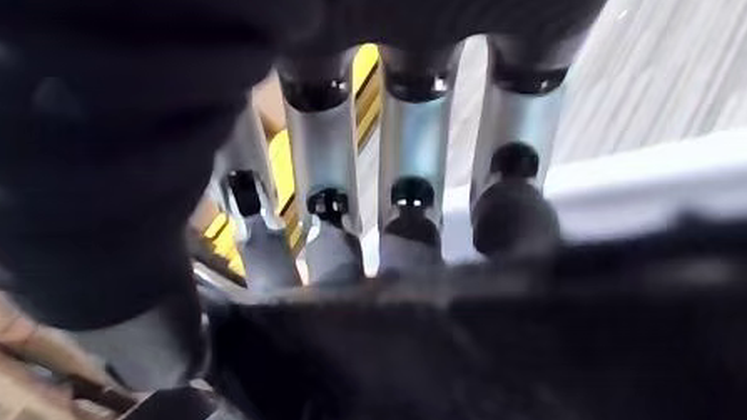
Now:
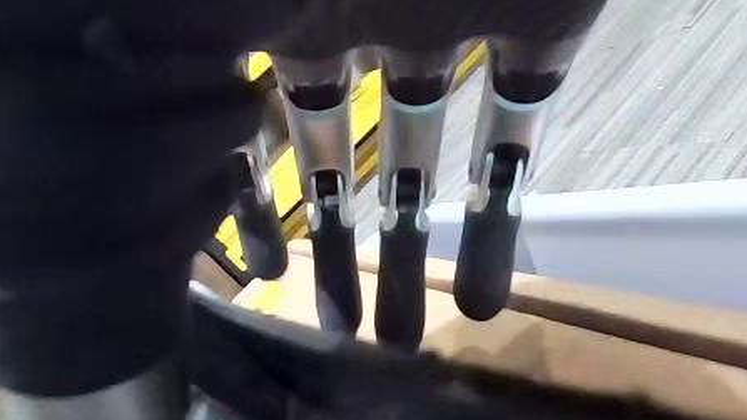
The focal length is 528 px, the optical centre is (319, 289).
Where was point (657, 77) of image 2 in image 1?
[619, 4]
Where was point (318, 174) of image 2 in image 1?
moved
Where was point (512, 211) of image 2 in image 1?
moved
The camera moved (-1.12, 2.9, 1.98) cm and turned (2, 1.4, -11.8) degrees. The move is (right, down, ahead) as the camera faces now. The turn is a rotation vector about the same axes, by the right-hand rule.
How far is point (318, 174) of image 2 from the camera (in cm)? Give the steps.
Same point in image 1: it moved, so can't triangulate
Depth by eye: about 12.8 cm
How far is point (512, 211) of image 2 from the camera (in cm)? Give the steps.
Same point in image 1: it moved, so can't triangulate
Depth by eye: about 11.7 cm
